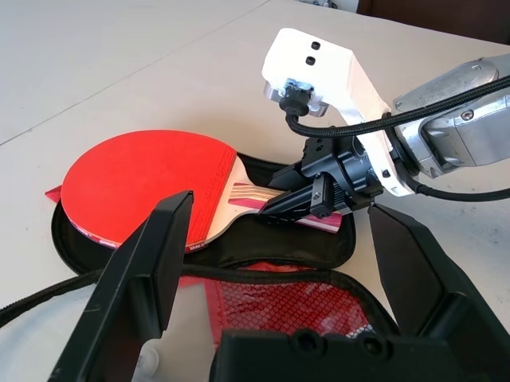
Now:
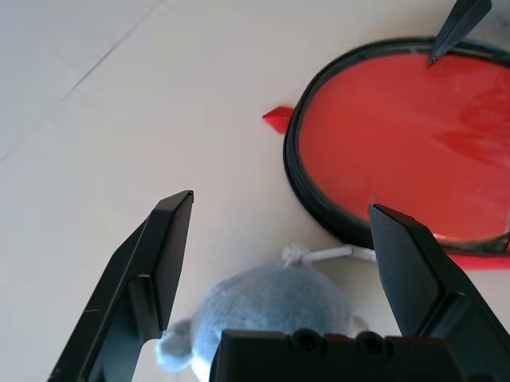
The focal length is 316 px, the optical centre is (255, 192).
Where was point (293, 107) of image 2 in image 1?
hidden
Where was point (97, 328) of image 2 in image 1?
on the gripper
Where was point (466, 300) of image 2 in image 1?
on the gripper
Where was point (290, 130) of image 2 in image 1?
hidden
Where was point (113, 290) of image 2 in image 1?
on the gripper
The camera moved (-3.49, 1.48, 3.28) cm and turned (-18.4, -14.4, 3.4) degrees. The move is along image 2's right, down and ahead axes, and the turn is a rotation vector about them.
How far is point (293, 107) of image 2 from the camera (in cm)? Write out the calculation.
Same point in image 1: hidden, so can't triangulate
Estimated depth ≈ 26.9 cm
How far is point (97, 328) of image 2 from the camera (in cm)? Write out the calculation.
Same point in image 1: it moves with the camera, so can't triangulate
Estimated depth ≈ 6.4 cm
